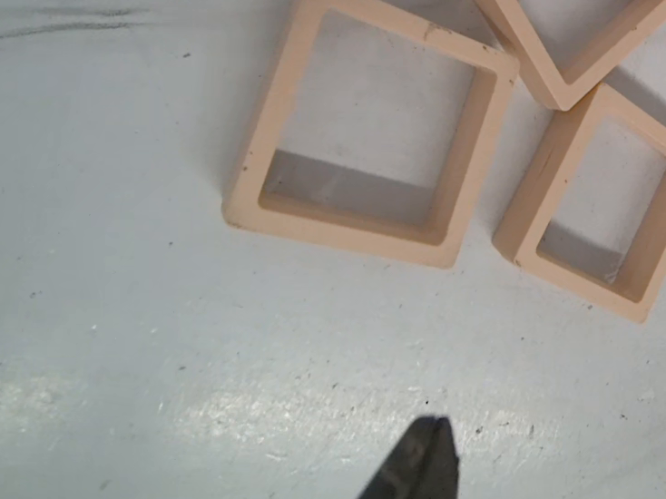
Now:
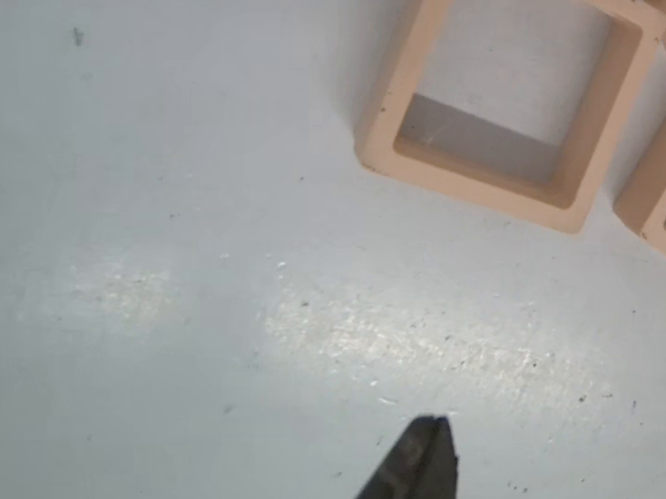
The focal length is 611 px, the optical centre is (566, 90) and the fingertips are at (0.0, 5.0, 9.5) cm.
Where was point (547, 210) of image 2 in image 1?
[420, 249]
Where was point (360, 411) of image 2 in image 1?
[247, 470]
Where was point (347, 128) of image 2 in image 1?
[213, 190]
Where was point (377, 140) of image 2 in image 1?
[241, 198]
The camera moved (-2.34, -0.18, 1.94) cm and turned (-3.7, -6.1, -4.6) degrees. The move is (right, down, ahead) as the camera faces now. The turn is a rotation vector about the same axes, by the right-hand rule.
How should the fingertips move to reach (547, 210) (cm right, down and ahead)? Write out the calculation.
Same point in image 1: (420, 249)
Lens distortion: small
With the camera's turn undone = (420, 249) rotated by (3.7, 6.1, 4.6) degrees = (479, 196)
Parallax in x = 479 - 547 = -68 px
Pixels from centre = 479 - 566 = -87 px
Depth = (focal length * move right - pixels from centre * move ahead) / parallax = (611 * (-2.34) - (-87) * 1.94) / (-68) = (-1429.74 - (-168.78)) / (-68) = -1260.96 / (-68) = 18.5 cm
Right of the camera ≈ -0.6 cm
Down from the camera ≈ 3.4 cm
From the fingertips = (right, down, depth) - fingertips = (-0.6, 3.4, 18.5) - (0.0, 5.0, 9.5) = (-0.6, -1.6, 9.0) cm
Between the fingers? no
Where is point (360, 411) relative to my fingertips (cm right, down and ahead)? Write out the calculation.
Same point in image 1: (247, 470)
Lens distortion: small
With the camera's turn undone = (247, 470) rotated by (3.7, 6.1, 4.6) degrees = (310, 379)
Parallax in x = 310 - 360 = -50 px
Pixels from centre = 310 - 566 = -256 px
Depth = (focal length * move right - pixels from centre * move ahead) / parallax = (611 * (-2.34) - (-256) * 1.94) / (-50) = (-1429.74 - (-496.64)) / (-50) = -933.1 / (-50) = 18.7 cm
Right of the camera ≈ -6.3 cm
Down from the camera ≈ 9.2 cm
From the fingertips = (right, down, depth) - fingertips = (-6.3, 9.2, 18.7) - (0.0, 5.0, 9.5) = (-6.3, 4.2, 9.2) cm
Between the fingers? no
